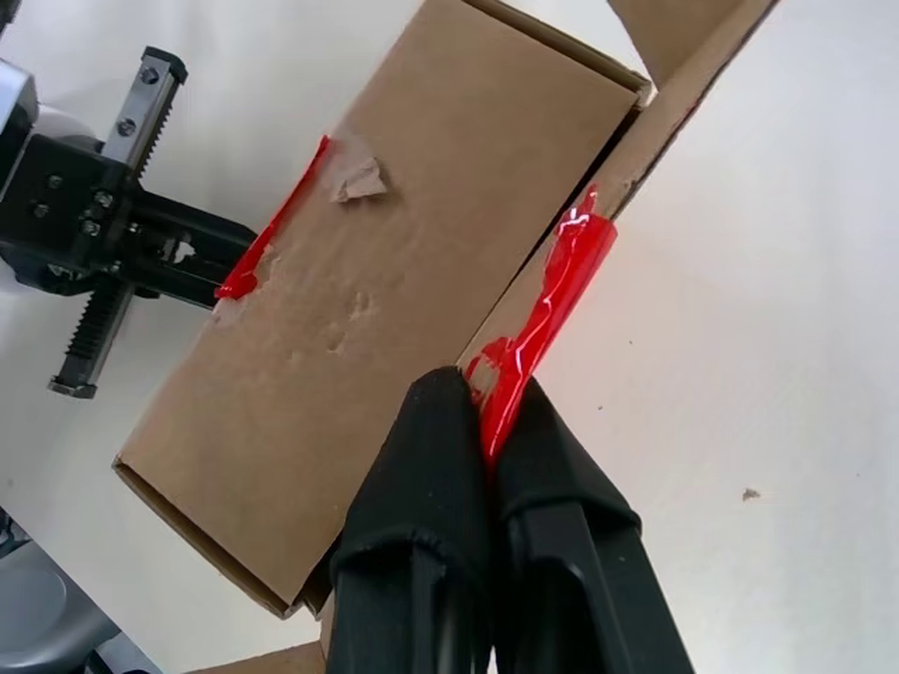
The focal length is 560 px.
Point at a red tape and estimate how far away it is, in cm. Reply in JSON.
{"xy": [585, 235], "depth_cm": 6.7}
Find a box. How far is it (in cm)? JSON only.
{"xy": [488, 118], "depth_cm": 12.1}
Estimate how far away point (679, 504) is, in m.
0.197
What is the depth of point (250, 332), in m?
0.126
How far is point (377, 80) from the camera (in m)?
0.123
